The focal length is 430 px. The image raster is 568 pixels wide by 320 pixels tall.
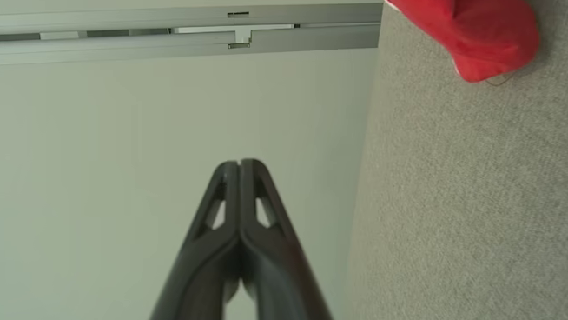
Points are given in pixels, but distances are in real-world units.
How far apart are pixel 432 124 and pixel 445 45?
0.255 feet

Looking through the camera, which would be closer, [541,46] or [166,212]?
[541,46]

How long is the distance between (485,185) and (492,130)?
0.084ft

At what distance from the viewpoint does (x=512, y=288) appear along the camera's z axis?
0.632ft

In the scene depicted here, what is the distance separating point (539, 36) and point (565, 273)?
0.085 metres

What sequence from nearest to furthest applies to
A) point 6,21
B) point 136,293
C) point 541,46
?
point 541,46, point 6,21, point 136,293

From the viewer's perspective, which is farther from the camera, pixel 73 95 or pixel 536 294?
pixel 73 95

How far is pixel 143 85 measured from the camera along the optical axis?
1.803ft

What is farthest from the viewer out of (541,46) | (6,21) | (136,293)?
(136,293)

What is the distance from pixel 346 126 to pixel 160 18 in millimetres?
293

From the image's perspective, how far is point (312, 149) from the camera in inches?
24.79

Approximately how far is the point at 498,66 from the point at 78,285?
0.721 m

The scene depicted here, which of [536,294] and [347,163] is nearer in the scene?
[536,294]

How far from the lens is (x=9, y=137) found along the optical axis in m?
0.561

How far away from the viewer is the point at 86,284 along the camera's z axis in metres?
0.698

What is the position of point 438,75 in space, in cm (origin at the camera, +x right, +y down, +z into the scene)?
(8.3, -4.6, 24.2)

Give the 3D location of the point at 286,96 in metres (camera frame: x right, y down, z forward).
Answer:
(0.004, -0.087, 0.586)

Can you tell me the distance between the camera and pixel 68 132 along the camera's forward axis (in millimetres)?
568

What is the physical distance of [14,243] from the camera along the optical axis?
645mm

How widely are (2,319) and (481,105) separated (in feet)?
2.777

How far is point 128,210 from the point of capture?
0.641 m

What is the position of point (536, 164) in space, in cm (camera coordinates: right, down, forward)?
(9.5, 0.1, 17.5)

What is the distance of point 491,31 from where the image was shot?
168 millimetres
